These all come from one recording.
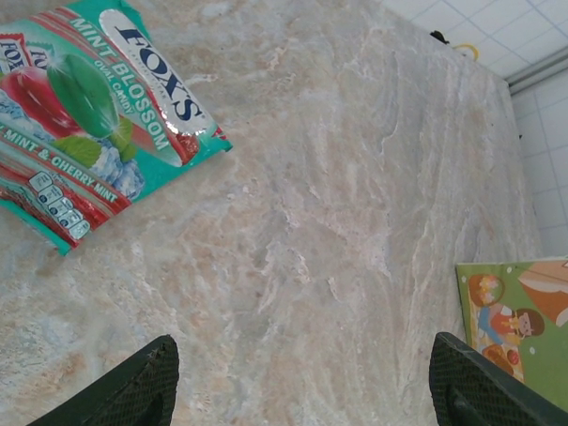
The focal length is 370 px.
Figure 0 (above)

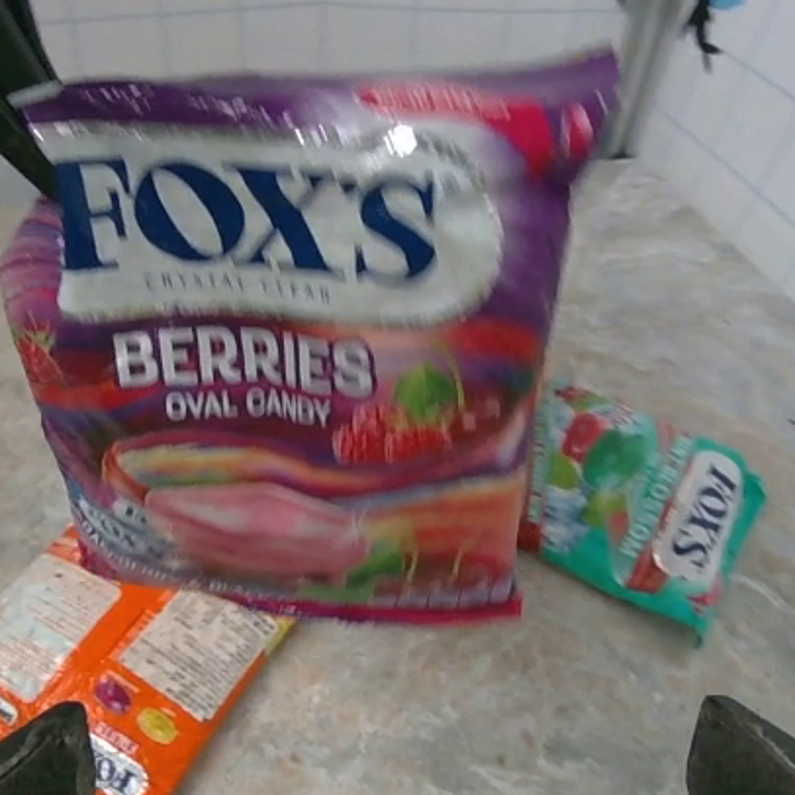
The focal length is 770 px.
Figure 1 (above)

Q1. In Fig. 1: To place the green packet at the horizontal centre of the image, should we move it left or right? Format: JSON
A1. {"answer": "left"}

